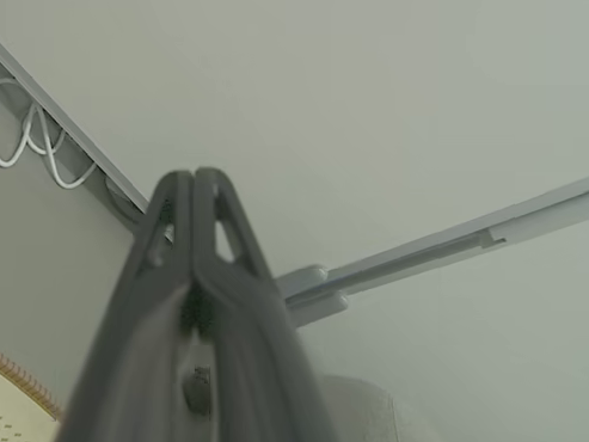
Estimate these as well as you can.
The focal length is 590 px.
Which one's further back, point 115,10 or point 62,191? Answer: Point 62,191.
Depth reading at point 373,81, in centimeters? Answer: Around 76.5 centimetres.
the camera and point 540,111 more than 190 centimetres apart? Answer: No.
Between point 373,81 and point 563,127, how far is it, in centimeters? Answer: Around 26.6 centimetres.
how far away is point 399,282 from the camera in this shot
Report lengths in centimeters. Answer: Around 103.7 centimetres.
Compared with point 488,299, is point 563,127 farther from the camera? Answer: No.
